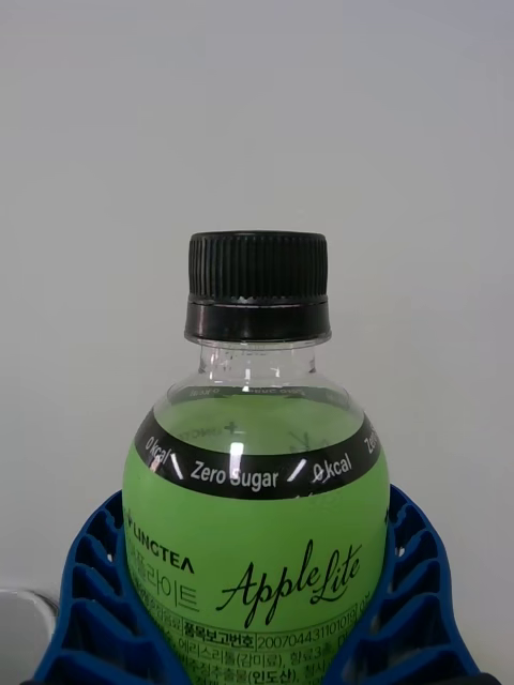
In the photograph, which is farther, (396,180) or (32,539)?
(32,539)

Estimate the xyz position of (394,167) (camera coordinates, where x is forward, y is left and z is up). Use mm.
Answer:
(230, -76, 97)

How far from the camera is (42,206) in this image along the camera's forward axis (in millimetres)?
258

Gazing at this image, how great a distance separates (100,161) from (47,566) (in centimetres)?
28.4

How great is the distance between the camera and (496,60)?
0.733 feet

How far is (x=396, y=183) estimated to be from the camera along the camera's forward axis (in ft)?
0.755

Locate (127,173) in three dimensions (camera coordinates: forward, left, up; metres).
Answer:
(0.247, 0.076, 0.101)

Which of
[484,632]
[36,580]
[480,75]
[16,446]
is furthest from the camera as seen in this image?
[36,580]

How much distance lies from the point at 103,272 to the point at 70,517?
6.69 inches

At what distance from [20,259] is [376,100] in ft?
0.763

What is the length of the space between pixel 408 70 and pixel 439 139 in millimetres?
42

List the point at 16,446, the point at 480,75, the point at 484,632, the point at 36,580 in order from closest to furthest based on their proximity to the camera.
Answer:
the point at 480,75, the point at 484,632, the point at 16,446, the point at 36,580

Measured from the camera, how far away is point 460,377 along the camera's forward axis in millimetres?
235

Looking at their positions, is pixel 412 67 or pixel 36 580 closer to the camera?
pixel 412 67

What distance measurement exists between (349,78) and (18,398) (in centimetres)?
28.3

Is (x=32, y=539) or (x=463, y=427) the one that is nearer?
(x=463, y=427)

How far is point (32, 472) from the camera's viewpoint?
0.286 meters

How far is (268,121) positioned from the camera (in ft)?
0.771

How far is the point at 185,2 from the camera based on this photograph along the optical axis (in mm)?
238

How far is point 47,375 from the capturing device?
274 millimetres

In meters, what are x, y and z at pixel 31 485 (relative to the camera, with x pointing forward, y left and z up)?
(0.288, 0.155, -0.098)

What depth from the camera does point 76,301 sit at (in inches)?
10.33

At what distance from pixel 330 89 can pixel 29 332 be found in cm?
23.4
